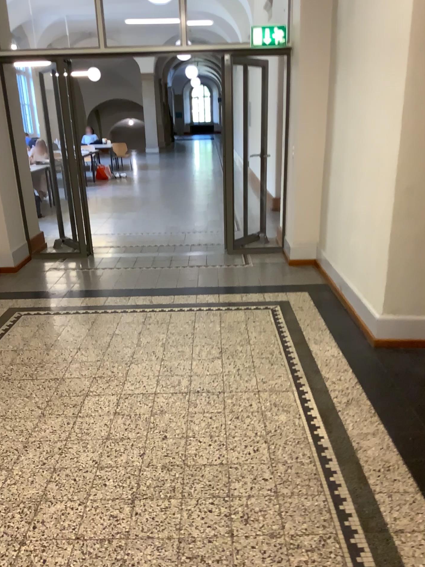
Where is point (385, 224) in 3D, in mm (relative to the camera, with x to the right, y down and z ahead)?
(1103, -378, 3035)

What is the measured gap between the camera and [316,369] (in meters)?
3.01

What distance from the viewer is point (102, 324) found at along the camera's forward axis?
3.74 meters

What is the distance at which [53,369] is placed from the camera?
3.08 meters

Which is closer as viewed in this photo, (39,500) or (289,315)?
(39,500)

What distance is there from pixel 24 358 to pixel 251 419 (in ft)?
5.41

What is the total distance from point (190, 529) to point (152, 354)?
150 centimetres

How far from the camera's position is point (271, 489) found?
6.78 ft

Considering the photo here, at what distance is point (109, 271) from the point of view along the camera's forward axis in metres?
4.94

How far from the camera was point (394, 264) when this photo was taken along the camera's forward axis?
3.10m

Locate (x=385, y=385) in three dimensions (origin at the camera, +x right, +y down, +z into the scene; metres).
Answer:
(1.01, 0.60, 2.80)

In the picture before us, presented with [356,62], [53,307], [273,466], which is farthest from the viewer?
[53,307]

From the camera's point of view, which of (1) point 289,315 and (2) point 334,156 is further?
(2) point 334,156

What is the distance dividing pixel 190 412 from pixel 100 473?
607mm

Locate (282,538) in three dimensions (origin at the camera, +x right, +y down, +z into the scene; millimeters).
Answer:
(266, 969, 1830)

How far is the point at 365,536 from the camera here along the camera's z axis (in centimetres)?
184

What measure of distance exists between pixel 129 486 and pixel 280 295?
250cm

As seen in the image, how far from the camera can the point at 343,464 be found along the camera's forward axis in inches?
86.6

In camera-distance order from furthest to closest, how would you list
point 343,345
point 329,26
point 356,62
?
point 329,26
point 356,62
point 343,345

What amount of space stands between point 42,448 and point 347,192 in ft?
9.76

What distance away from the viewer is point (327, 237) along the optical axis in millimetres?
4745

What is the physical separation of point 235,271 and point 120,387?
230cm

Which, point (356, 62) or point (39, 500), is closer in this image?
point (39, 500)
